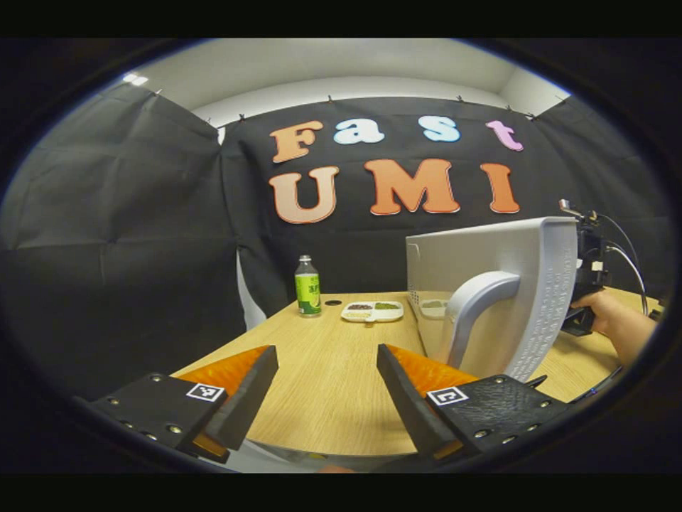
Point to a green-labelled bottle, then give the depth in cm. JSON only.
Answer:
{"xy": [308, 286], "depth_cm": 56.3}

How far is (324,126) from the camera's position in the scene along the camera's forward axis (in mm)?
949

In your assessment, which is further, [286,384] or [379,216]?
[379,216]

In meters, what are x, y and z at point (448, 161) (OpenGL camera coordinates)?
(0.485, 0.474, -0.851)

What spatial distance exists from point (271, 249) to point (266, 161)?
50.3cm

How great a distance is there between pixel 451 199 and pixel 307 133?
2.481 feet

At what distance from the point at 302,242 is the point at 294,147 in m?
0.533

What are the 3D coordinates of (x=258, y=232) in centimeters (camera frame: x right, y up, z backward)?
(-39.6, 12.9, -104.3)

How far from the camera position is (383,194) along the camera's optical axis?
900mm

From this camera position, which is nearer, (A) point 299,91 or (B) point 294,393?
(B) point 294,393

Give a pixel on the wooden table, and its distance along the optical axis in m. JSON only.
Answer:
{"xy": [326, 399], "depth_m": 0.238}

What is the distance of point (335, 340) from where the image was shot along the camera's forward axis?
1.427ft

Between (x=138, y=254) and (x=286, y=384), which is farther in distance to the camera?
(x=138, y=254)

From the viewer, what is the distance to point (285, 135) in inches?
38.58

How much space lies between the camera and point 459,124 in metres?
0.821

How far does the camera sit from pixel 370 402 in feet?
0.740

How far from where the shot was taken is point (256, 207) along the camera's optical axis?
40.74 inches

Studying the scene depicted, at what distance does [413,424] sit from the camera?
67 millimetres

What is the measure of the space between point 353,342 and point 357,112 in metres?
1.130
